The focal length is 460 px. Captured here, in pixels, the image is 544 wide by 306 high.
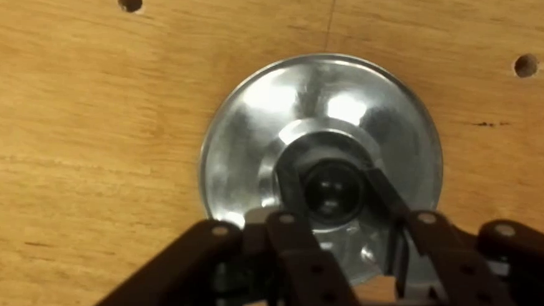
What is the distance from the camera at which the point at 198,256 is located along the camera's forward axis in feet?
0.35

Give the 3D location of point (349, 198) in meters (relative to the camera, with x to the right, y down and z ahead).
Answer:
(0.027, 0.016, 0.160)

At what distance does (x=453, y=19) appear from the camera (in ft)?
0.60

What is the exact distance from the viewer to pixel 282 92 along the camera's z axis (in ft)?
0.58

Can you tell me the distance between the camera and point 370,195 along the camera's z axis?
15.9 centimetres

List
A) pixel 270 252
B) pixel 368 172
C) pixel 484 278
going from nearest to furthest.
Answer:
pixel 484 278, pixel 270 252, pixel 368 172

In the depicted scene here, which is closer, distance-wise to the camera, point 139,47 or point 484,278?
point 484,278

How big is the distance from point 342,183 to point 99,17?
4.57 inches

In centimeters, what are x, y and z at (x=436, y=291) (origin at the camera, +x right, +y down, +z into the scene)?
(3.5, 2.9, 9.9)

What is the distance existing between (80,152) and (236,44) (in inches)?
3.14

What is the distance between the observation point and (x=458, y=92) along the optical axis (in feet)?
0.62

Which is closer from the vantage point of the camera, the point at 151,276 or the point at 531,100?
the point at 151,276

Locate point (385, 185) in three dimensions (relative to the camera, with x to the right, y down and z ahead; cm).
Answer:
(3.8, 1.1, 15.5)

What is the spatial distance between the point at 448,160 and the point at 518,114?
0.108 feet

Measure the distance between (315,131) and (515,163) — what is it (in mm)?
85

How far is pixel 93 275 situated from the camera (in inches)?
7.79

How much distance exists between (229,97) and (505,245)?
0.11 metres

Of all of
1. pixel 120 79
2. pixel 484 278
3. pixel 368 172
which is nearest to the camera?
pixel 484 278

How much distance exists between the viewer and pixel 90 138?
0.619 feet

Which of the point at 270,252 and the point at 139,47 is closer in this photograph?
the point at 270,252

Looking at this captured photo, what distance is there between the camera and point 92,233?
0.20 metres

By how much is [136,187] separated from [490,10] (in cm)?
16.0

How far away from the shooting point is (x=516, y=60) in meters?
0.19
